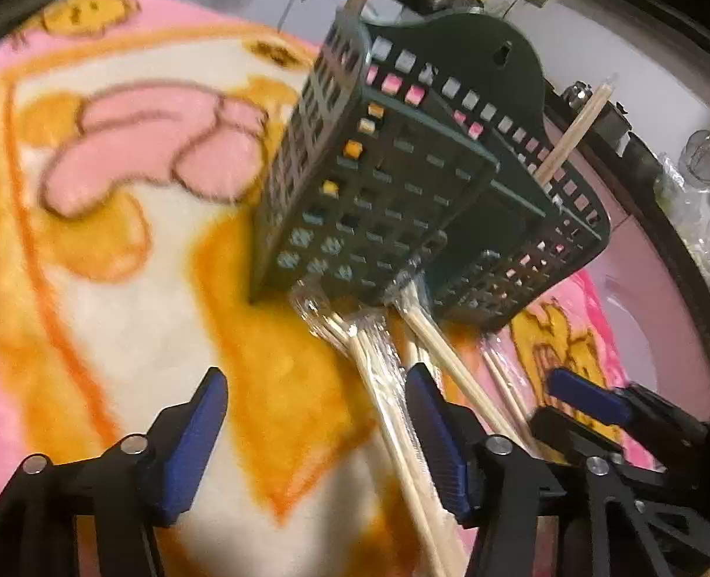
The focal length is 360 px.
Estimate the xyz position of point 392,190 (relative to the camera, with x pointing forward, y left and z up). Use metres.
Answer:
(0.132, -0.015, 0.036)

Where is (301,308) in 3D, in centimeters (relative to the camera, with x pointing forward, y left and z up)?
(15.9, 2.4, -0.9)

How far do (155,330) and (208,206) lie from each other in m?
0.080

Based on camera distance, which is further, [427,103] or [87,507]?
[427,103]

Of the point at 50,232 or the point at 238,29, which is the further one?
the point at 238,29

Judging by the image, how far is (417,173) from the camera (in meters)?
0.126

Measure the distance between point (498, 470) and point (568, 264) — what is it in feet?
0.541

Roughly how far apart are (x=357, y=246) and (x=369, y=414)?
3.05 inches

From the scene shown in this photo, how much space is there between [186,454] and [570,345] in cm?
36.6

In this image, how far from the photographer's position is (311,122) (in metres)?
0.131

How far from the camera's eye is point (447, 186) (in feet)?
0.436

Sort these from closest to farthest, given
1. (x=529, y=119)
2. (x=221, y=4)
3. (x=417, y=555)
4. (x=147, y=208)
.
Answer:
1. (x=417, y=555)
2. (x=147, y=208)
3. (x=529, y=119)
4. (x=221, y=4)

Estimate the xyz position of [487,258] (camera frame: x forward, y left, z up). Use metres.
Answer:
(0.176, -0.068, 0.015)

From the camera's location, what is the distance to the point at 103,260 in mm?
131

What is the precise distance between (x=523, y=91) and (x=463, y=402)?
0.604 ft

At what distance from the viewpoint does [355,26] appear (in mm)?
104

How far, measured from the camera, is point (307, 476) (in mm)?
130

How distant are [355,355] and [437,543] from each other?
0.094 m

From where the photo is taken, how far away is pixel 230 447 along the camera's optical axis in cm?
12.1

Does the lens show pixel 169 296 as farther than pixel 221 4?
No

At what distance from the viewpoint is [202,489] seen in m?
0.106

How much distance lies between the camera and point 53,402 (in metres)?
0.090

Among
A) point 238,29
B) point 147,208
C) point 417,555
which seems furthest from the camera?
point 238,29
